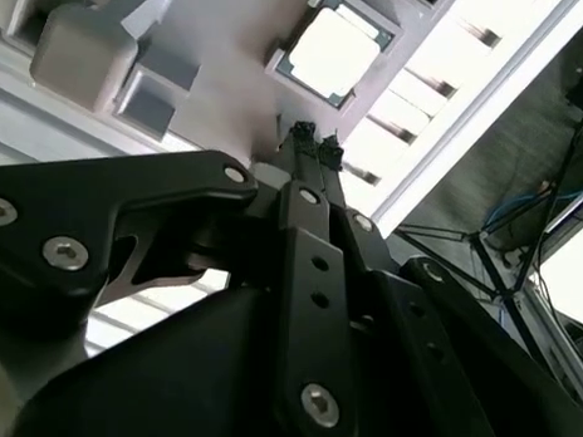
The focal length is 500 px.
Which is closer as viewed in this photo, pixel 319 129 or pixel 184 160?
pixel 184 160

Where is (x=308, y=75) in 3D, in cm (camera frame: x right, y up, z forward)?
(1.0, 8.6, 29.8)

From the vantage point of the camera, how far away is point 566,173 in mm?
1316

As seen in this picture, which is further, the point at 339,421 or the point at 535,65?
the point at 535,65

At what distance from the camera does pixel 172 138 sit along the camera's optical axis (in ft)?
1.12

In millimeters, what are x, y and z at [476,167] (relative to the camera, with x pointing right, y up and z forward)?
(490, 136, 1339)

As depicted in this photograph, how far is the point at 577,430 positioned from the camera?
90 millimetres

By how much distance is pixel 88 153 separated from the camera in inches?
13.66

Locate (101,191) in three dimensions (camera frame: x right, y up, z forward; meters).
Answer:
(-0.034, 0.005, 0.087)

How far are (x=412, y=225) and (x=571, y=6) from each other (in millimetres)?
1026

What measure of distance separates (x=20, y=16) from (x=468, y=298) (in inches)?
10.33

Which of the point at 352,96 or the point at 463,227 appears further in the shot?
the point at 463,227

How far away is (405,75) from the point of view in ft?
1.05

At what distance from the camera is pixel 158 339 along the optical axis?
7.0 centimetres

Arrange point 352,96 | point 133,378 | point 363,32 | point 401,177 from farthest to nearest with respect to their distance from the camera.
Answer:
point 401,177 → point 352,96 → point 363,32 → point 133,378

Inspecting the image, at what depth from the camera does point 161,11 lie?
0.933 feet

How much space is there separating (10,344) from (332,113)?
0.28 metres

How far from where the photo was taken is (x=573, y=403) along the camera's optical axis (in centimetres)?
9.6

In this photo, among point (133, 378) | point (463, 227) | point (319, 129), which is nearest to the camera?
point (133, 378)

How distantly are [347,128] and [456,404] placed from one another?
0.894ft

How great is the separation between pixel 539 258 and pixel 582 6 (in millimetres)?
1173

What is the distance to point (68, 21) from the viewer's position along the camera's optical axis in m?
0.16

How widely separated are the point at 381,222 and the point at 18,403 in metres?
0.34
